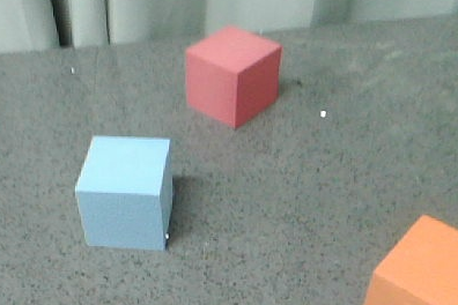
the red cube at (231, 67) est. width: 0.084 m
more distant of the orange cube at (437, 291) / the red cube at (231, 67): the red cube
